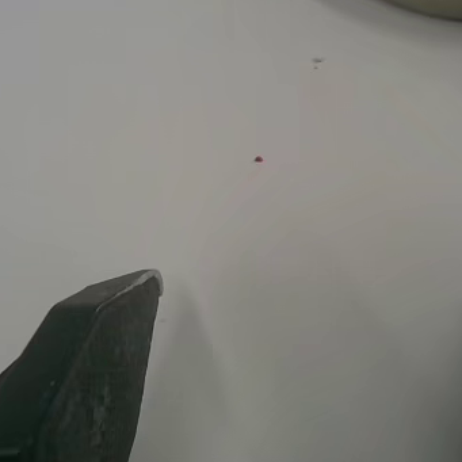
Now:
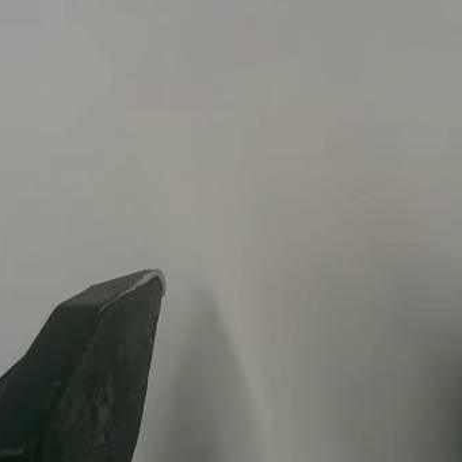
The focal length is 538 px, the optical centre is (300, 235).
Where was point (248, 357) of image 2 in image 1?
out of view
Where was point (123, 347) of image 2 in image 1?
on the gripper
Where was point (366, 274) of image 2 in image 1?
[54, 268]
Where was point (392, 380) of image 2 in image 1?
hidden
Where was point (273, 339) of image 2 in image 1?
out of view
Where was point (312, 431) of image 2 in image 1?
out of view
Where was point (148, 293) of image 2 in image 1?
on the gripper
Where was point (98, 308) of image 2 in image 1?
on the gripper
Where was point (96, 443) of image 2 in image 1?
on the gripper
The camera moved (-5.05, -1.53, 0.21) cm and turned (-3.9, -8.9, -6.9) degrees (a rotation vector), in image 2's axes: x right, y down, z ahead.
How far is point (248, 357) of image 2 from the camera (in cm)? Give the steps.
Match in image 1: out of view, so can't triangulate
Estimated depth ≈ 11.6 cm
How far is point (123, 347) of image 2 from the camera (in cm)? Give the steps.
Match in image 1: it moves with the camera, so can't triangulate
Estimated depth ≈ 7.9 cm
